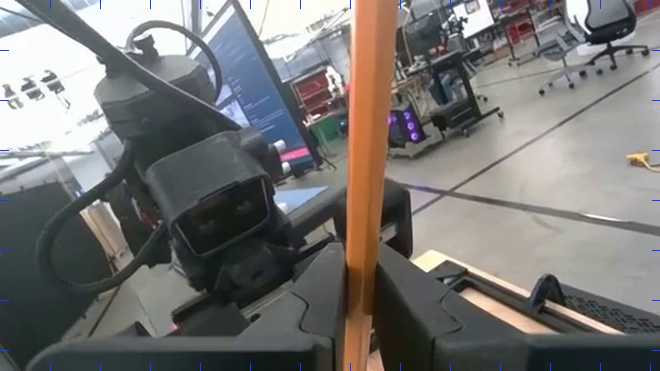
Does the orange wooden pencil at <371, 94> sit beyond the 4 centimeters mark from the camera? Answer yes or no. yes
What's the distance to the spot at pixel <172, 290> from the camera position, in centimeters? About 119 centimeters.
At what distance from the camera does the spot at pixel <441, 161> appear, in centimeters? About 430 centimeters from the camera.
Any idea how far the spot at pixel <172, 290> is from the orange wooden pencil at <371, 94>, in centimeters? Around 127 centimeters.
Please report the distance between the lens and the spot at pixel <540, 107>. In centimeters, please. Estimated at 451 centimeters.
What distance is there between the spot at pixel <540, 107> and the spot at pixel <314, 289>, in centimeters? approx 514 centimeters
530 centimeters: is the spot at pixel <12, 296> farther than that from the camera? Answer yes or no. no
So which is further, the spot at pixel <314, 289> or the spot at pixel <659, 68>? I think the spot at pixel <659, 68>.
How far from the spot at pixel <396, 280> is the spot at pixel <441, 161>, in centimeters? The distance is about 440 centimeters.
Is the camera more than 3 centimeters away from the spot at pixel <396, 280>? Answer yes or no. yes
